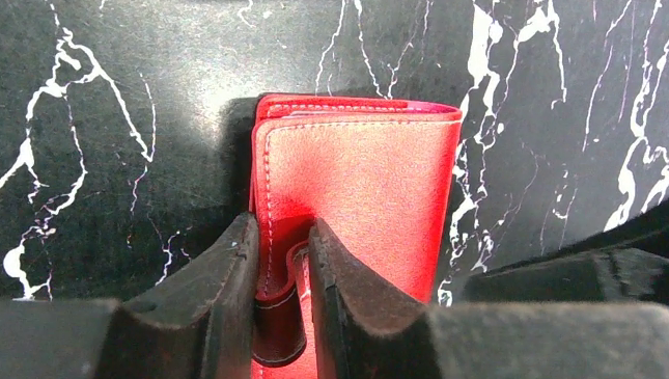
<question>What's the camera depth reading for the spot at (314, 231)?</question>
<answer>12.8 cm</answer>
<question>Tell me how far into the scene the spot at (179, 229) sits, measured from the camera.</question>
<answer>14.2 cm</answer>
<question>What's the camera depth reading for the spot at (350, 357)?</question>
<answer>6.7 cm</answer>
<question>Distance from camera: which is greater, the spot at (578, 192) or the spot at (322, 24)?</question>
<answer>the spot at (578, 192)</answer>
<question>what is distance of the spot at (172, 139) to the camera</question>
<answer>13.0 cm</answer>
